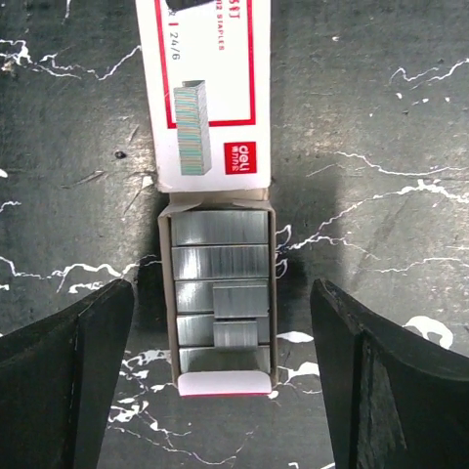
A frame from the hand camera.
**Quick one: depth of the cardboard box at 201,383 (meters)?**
Around 0.153 m.

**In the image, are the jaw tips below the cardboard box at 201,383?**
No.

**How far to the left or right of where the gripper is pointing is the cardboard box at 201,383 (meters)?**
0.007 m left.

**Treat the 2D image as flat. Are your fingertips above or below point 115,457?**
Above.

